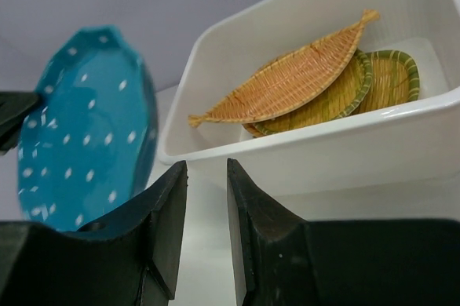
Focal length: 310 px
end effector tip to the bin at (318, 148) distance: 190 mm
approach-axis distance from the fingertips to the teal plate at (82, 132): 91 mm
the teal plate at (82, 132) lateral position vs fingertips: left 113 mm
